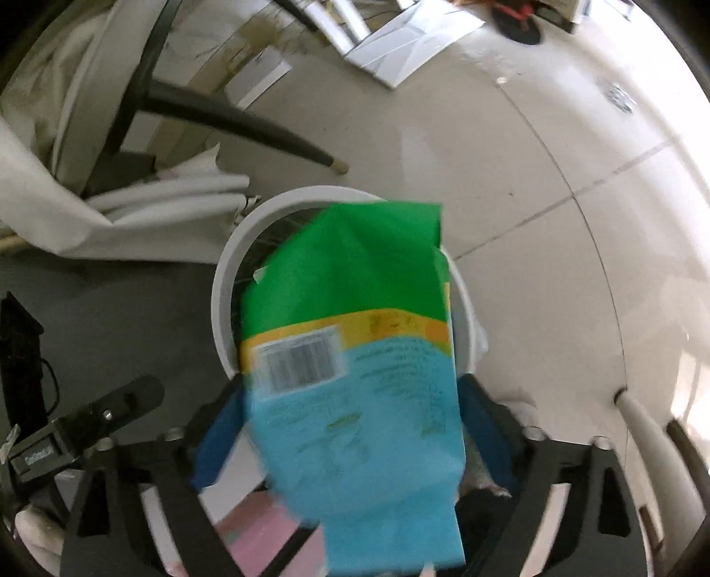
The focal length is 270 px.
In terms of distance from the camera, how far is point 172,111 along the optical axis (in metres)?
0.146

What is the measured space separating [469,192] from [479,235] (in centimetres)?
6.7

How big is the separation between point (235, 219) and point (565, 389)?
63.9 cm

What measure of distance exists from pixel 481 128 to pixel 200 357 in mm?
598

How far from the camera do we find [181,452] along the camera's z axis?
0.064 metres

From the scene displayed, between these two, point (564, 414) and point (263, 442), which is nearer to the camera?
point (263, 442)

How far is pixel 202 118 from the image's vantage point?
0.177 metres

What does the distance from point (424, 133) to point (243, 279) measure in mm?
351

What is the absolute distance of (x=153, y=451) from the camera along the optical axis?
0.062 meters

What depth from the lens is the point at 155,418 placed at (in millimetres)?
314

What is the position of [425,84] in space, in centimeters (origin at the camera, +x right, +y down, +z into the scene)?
(12.3, -37.0, 34.4)

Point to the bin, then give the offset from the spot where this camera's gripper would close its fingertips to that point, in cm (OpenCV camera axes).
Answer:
(224, 284), offset (-12.6, -5.4, 11.8)

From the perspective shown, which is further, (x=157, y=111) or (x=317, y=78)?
(x=317, y=78)

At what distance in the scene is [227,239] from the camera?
0.448 meters

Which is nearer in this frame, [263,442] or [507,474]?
[507,474]

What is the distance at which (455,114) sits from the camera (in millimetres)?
341

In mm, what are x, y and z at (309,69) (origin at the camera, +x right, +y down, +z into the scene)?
(-90, -482, 412)

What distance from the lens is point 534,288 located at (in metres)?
0.356
